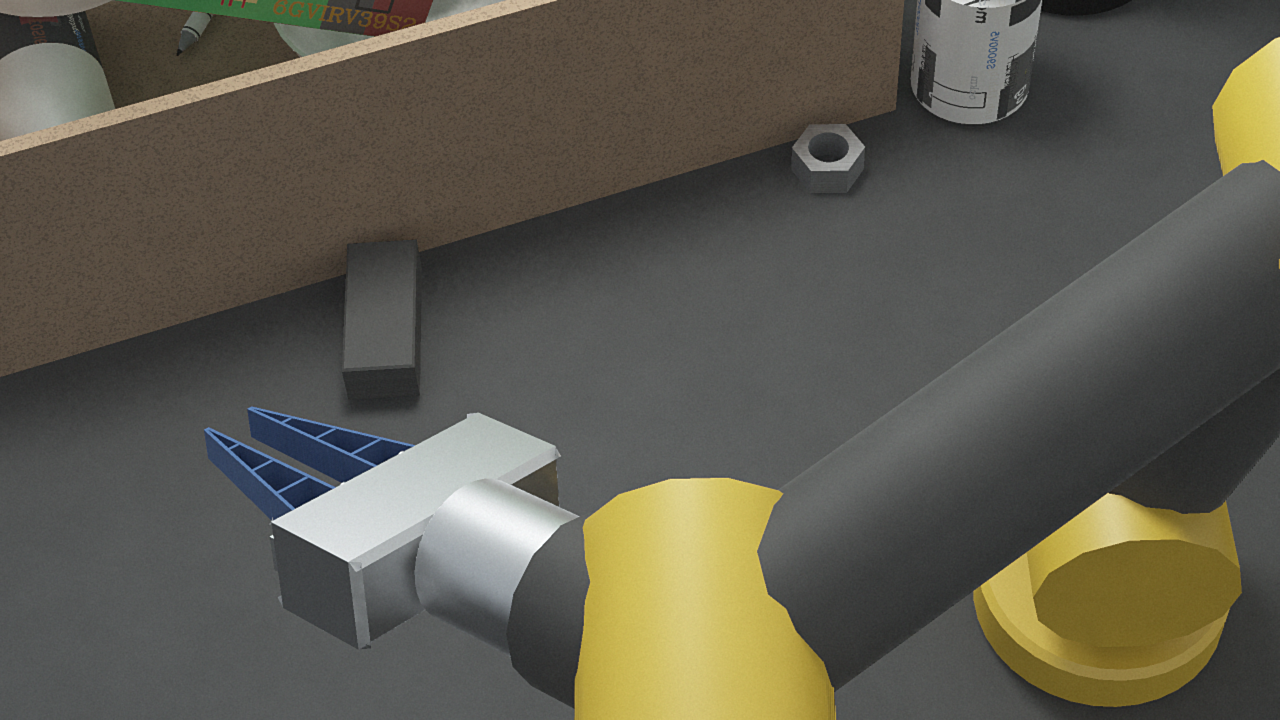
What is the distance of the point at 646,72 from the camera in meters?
1.286

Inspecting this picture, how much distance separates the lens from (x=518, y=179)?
4.318 ft

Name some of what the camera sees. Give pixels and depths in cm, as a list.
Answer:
- block (382,320): 126.5 cm

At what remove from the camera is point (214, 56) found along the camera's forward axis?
4.718ft

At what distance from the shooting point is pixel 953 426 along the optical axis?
85.2 centimetres

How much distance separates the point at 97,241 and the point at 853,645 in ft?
1.891

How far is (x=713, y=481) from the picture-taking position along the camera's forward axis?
853 millimetres

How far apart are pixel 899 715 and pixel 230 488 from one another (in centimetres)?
39.1

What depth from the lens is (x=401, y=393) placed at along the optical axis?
1264mm

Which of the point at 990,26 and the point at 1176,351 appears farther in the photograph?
the point at 990,26

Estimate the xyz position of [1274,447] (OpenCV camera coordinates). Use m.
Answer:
(0.351, 0.048, 1.224)

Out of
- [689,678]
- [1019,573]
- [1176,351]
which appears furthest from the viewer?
[1019,573]

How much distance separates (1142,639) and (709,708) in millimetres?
376

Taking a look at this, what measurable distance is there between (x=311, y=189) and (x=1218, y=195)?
22.07 inches

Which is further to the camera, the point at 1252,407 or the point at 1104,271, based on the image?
the point at 1252,407

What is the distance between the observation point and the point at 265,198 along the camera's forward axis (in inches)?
49.35

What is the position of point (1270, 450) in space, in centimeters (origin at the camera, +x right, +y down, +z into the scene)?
(34.9, 5.0, 122.3)

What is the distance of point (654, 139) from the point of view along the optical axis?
1332 mm
